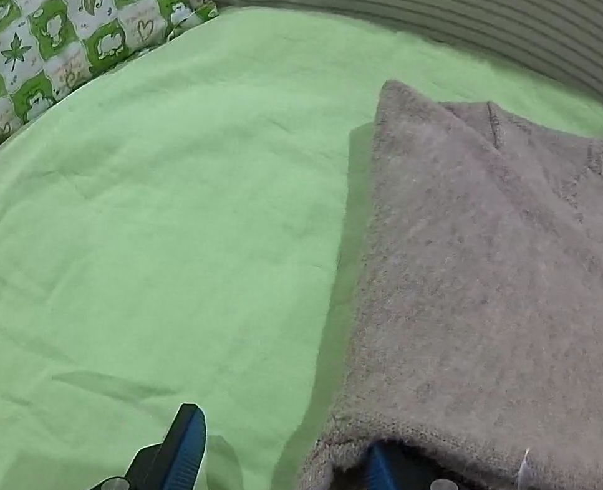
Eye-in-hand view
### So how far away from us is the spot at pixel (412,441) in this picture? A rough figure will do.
0.08 meters

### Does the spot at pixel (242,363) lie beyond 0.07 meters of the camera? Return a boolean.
true

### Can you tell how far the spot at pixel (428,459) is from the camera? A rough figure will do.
0.08 meters

